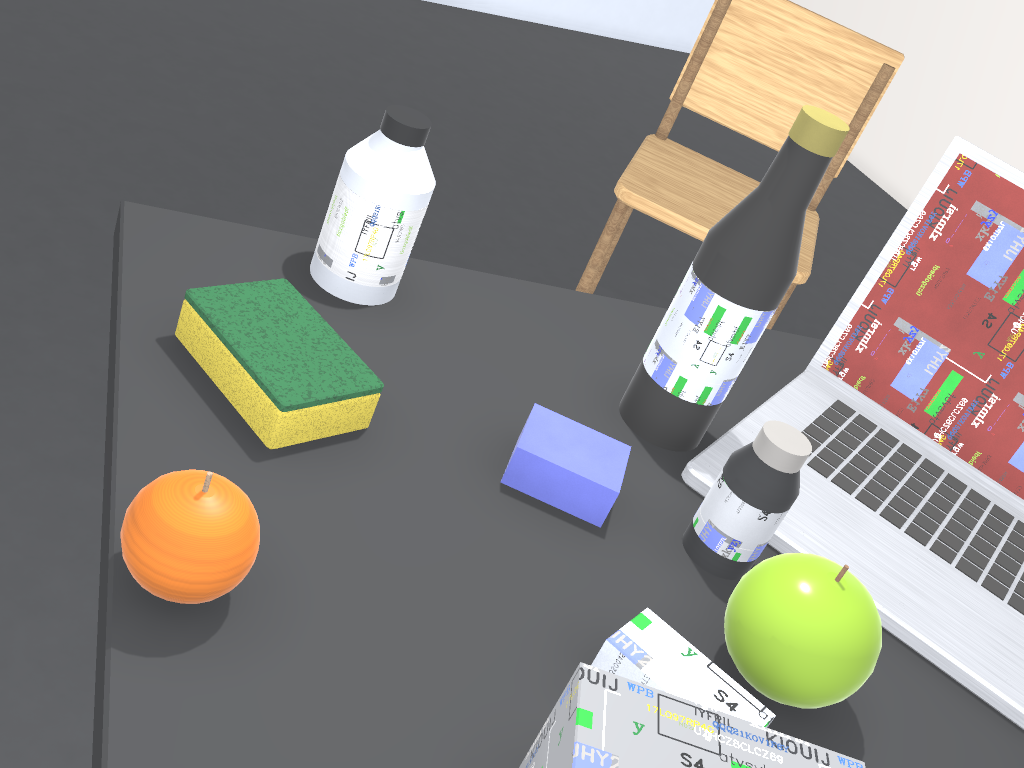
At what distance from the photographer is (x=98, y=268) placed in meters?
2.394

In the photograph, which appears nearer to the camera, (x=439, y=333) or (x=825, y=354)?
(x=439, y=333)

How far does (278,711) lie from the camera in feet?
1.692

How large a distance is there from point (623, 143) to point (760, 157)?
0.680m

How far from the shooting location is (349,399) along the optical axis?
66.6 cm

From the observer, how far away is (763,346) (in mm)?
970

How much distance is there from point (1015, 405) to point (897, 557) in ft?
0.587

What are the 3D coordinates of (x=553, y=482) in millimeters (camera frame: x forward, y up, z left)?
(692, -56, -24)

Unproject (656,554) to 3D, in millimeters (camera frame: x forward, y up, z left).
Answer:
(699, -99, -84)

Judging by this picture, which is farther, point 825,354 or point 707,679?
point 825,354

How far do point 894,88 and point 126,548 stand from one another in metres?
4.591

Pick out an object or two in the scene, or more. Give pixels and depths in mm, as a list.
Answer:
- bottle (747, 502): 675 mm

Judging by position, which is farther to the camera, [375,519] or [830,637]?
[375,519]

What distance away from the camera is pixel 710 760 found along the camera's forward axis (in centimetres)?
47.9

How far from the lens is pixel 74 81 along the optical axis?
2.987m

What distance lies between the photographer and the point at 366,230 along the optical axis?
2.522 ft

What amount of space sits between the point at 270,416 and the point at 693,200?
202.7 cm

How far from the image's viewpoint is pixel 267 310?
695mm
